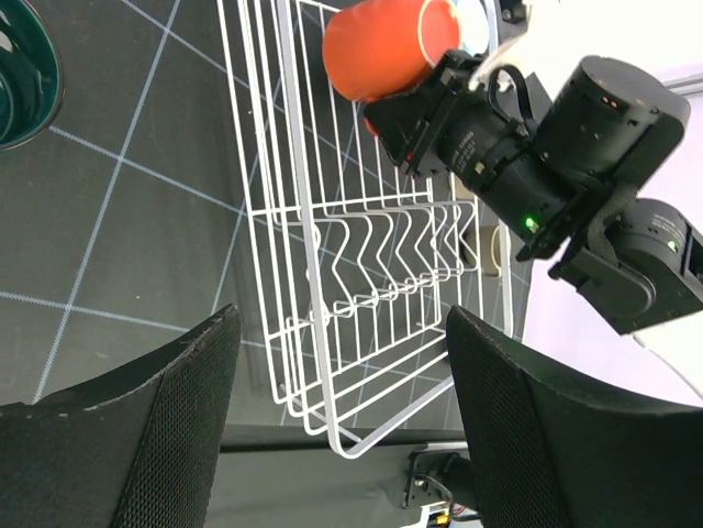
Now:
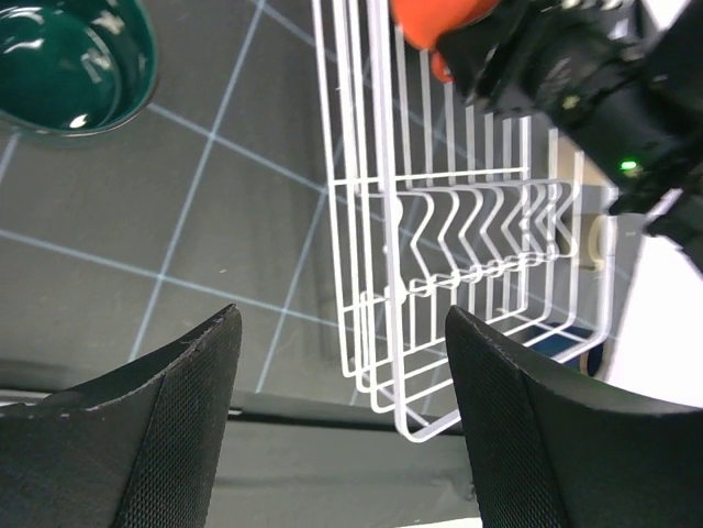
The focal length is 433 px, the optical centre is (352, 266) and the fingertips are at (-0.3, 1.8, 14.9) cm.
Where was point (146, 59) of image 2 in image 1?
[47, 79]
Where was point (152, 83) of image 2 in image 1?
[55, 102]
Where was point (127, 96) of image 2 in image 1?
[25, 115]
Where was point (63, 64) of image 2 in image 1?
out of view
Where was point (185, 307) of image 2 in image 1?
[97, 338]
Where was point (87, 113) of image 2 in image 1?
out of view
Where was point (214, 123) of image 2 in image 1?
[123, 146]
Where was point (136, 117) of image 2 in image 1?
[35, 138]
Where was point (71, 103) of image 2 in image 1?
out of view
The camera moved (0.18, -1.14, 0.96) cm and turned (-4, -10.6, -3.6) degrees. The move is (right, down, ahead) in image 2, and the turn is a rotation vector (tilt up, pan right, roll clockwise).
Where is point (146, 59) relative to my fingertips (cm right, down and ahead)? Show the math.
Same point in image 1: (47, 79)
Lens distortion: small, but there's too little parallax to triangulate reliably
Depth ~ 22.3 cm
Right of the camera ~ -10.8 cm
Down from the camera ~ -10.8 cm
Offset = (right, down, depth) - fingertips = (-10.8, -10.8, 22.3) - (-0.3, 1.8, 14.9) = (-10.5, -12.6, 7.4) cm
If I closed now, would that point be between the fingertips? no
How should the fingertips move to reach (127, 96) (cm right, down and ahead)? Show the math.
Same point in image 1: (25, 115)
Lens distortion: small, but there's too little parallax to triangulate reliably
Depth ~ 25.5 cm
Right of the camera ~ -13.4 cm
Down from the camera ~ -10.1 cm
Offset = (right, down, depth) - fingertips = (-13.4, -10.1, 25.5) - (-0.3, 1.8, 14.9) = (-13.1, -11.9, 10.6) cm
If I closed now, would that point be between the fingertips? no
